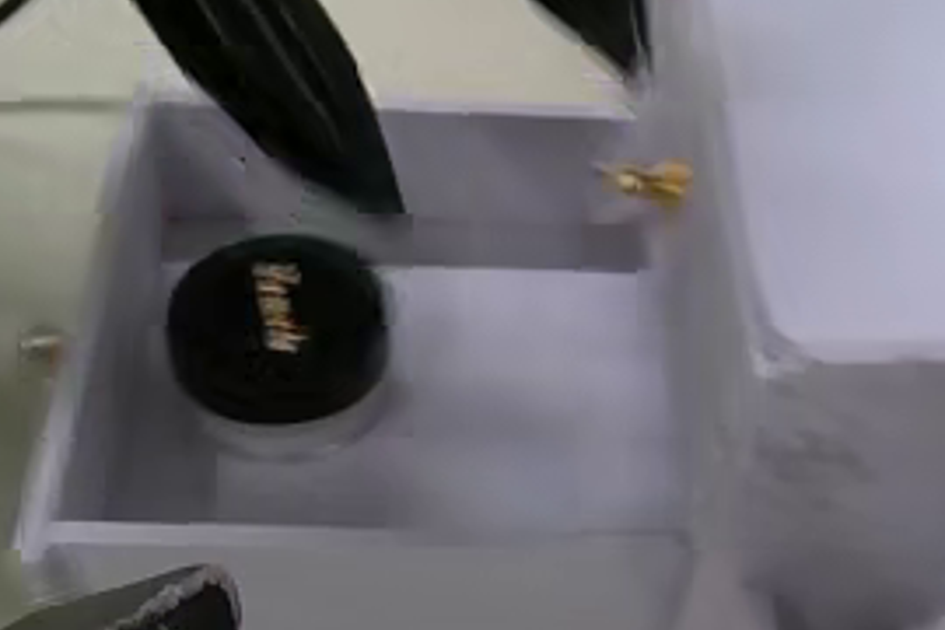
Give the depth of the round black compact @ [281, 316] relative to the camera.
Answer:
32.3 cm
Hey, how wide's the round black compact @ [281, 316]?
Answer:
5.0 cm
